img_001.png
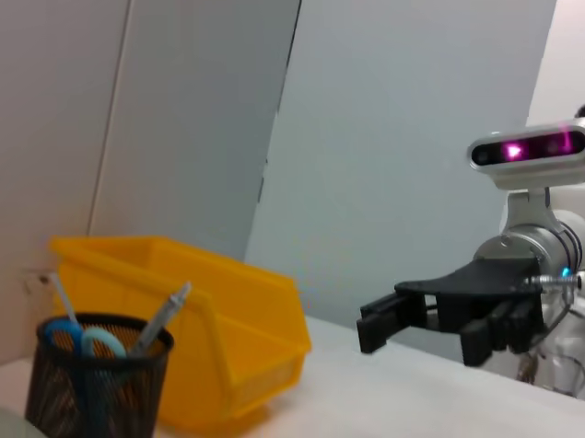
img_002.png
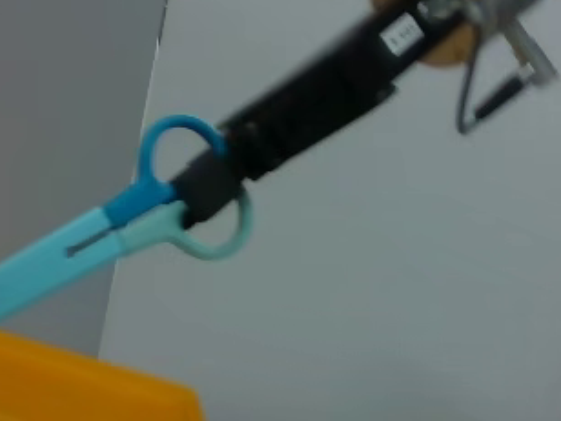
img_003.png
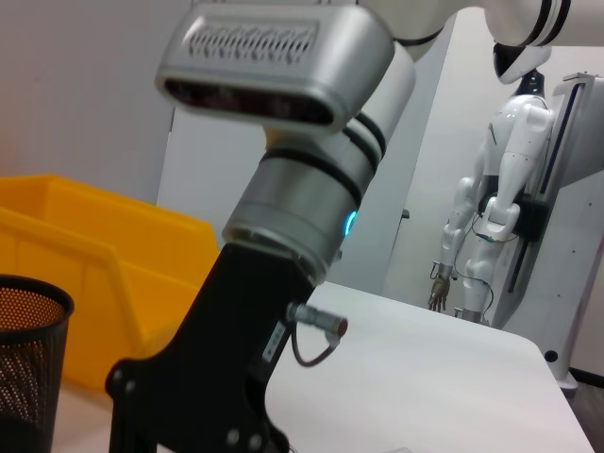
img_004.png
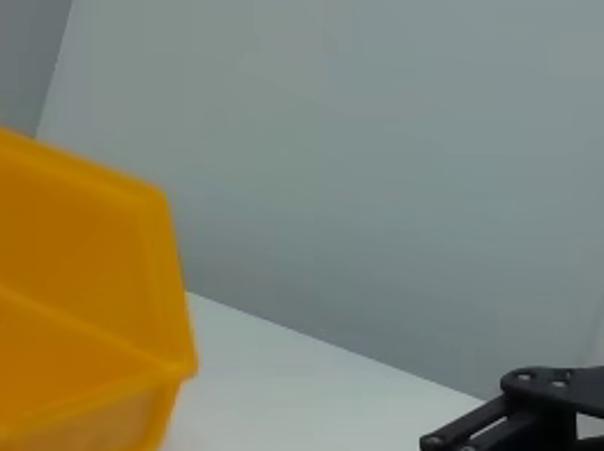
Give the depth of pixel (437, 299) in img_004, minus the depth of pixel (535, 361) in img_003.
24.0 centimetres
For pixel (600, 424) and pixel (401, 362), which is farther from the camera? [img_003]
pixel (600, 424)
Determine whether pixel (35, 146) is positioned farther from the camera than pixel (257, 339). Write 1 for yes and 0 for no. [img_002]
0
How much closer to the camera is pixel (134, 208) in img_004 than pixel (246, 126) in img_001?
29.7 centimetres
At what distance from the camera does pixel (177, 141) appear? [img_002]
about 91.4 centimetres
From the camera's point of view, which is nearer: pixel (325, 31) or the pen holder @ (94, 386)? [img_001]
the pen holder @ (94, 386)
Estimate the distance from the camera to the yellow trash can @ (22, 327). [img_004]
about 54.9 centimetres
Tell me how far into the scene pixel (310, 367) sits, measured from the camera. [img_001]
about 66.5 centimetres
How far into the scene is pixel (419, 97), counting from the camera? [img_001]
about 90.6 centimetres
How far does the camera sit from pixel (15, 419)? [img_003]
about 31.1 centimetres
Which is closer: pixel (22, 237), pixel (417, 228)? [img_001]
pixel (22, 237)
